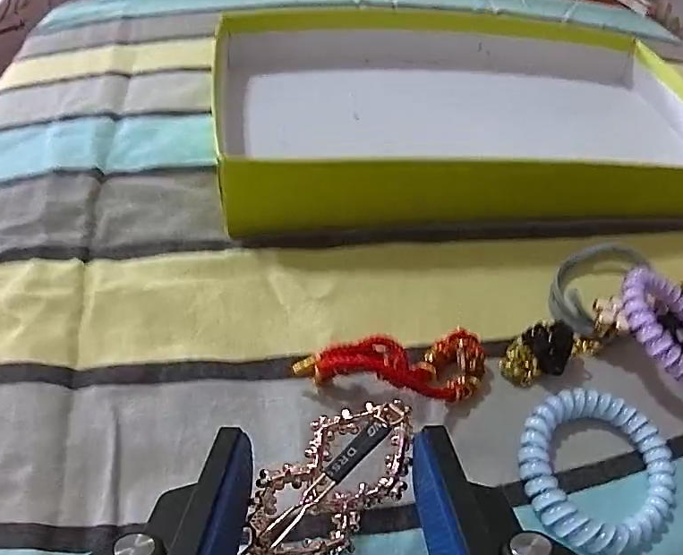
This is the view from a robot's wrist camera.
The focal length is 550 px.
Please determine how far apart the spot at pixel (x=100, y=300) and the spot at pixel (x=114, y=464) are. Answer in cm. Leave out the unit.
6.0
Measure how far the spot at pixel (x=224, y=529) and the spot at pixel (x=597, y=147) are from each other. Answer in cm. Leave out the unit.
27.0
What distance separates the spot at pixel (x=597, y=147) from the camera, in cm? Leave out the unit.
27.0
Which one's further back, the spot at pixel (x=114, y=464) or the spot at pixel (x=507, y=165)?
spot at pixel (x=507, y=165)
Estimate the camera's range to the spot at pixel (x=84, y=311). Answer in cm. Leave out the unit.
17.0
